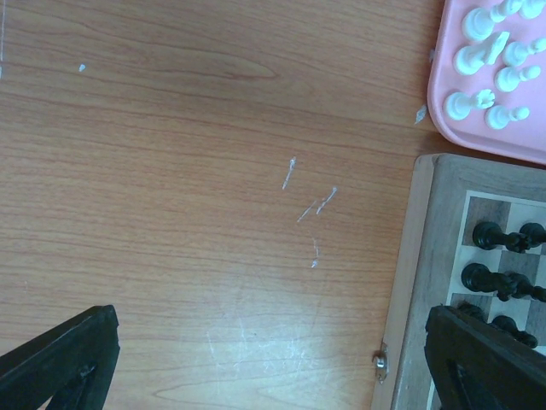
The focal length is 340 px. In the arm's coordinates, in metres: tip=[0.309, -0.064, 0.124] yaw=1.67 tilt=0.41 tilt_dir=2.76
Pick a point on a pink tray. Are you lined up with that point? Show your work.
Pink tray: at (522, 140)
Where the gripper would land: (236, 249)
Error right in the picture ≈ 0.199 m
Error up in the picture ≈ 0.071 m
Picture right, in the arm's axes = (cos(yaw), sin(yaw)) = (cos(1.67), sin(1.67)) = (-0.099, 0.995)
Picture up, in the arm's axes = (-sin(yaw), cos(yaw)) = (-0.995, -0.099)
Move = error right · picture right + error up · picture up = 0.199 · (-0.099, 0.995) + 0.071 · (-0.995, -0.099) = (-0.090, 0.191) m
New position = tip + move = (0.309, -0.064) + (-0.090, 0.191) = (0.219, 0.127) m
Length of the move = √((-0.090)² + 0.191²) = 0.211 m
Lined up (within 0.02 m)? 0.211 ≥ 0.02, so no
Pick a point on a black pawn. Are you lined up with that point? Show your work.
Black pawn: at (488, 235)
Where the gripper would land: (236, 249)
Error right in the picture ≈ 0.149 m
Error up in the picture ≈ 0.009 m
Picture right, in the arm's axes = (cos(yaw), sin(yaw)) = (cos(1.67), sin(1.67)) = (-0.099, 0.995)
Picture up, in the arm's axes = (-sin(yaw), cos(yaw)) = (-0.995, -0.099)
Move = error right · picture right + error up · picture up = 0.149 · (-0.099, 0.995) + 0.009 · (-0.995, -0.099) = (-0.024, 0.147) m
New position = tip + move = (0.309, -0.064) + (-0.024, 0.147) = (0.285, 0.083) m
Length of the move = √((-0.024)² + 0.147²) = 0.149 m
Lined up (within 0.02 m)? 0.149 ≥ 0.02, so no
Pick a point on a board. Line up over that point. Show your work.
Board: at (457, 192)
Where the gripper would land: (236, 249)
Error right in the picture ≈ 0.132 m
Error up in the picture ≈ 0.035 m
Picture right, in the arm's axes = (cos(yaw), sin(yaw)) = (cos(1.67), sin(1.67)) = (-0.099, 0.995)
Picture up, in the arm's axes = (-sin(yaw), cos(yaw)) = (-0.995, -0.099)
Move = error right · picture right + error up · picture up = 0.132 · (-0.099, 0.995) + 0.035 · (-0.995, -0.099) = (-0.048, 0.128) m
New position = tip + move = (0.309, -0.064) + (-0.048, 0.128) = (0.261, 0.064) m
Length of the move = √((-0.048)² + 0.128²) = 0.137 m
Already lined up (within 0.02 m)? 0.137 ≥ 0.02, so no
